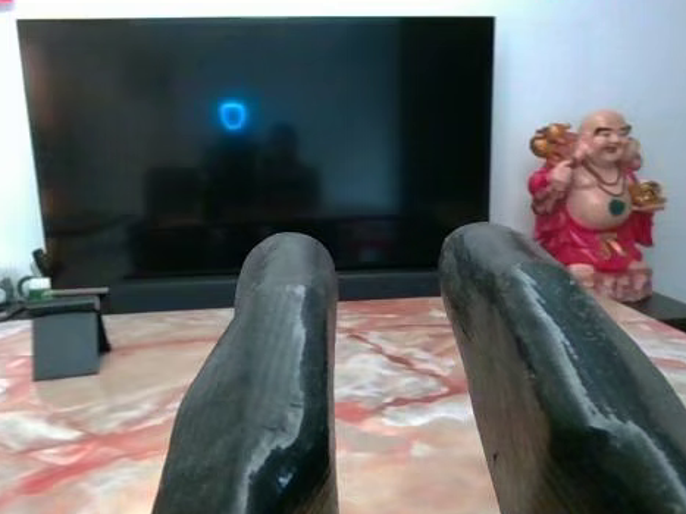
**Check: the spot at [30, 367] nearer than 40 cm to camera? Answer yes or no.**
no

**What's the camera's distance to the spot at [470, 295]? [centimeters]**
I'd estimate 8.2 cm.

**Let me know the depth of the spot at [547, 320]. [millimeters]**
The camera is 67 mm from the spot at [547, 320].

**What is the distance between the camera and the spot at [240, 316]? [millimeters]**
It's 76 mm away.

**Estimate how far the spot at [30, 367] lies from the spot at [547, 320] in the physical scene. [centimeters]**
Looks like 66.6 cm.

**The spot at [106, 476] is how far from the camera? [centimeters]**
Estimated at 39.5 cm.

